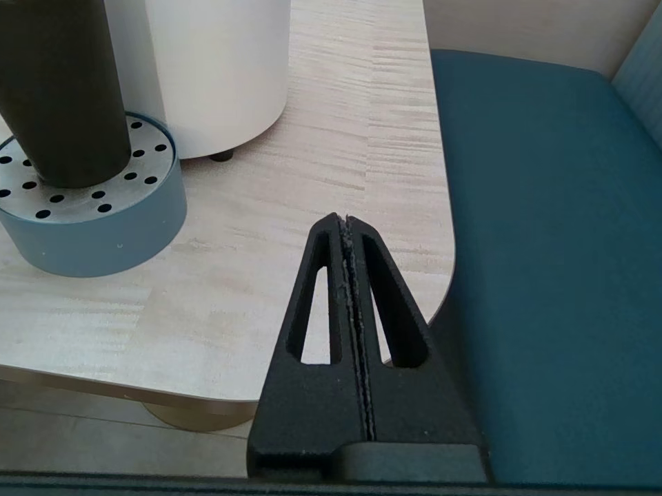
Q: Straight-line distance, the surface at (x=603, y=37) to the surface at (x=540, y=37) (inches)?
A: Roughly 6 inches.
Q: What depth does the camera see the surface at (x=603, y=37) at (inches)?
A: The surface at (x=603, y=37) sits about 45 inches away.
Q: What's the distance from my viewpoint to the surface at (x=143, y=329) (inches)?
A: It's roughly 10 inches from the lens.
Q: Guess how far the surface at (x=614, y=313) is from the lens. Measure in inches.
A: Roughly 24 inches from the viewpoint.
Q: Farther one, the surface at (x=540, y=37) or the surface at (x=112, y=412)?
A: Probably the surface at (x=540, y=37).
Q: How much distance separates the camera from the surface at (x=49, y=330) (inches)?
A: Approximately 10 inches.
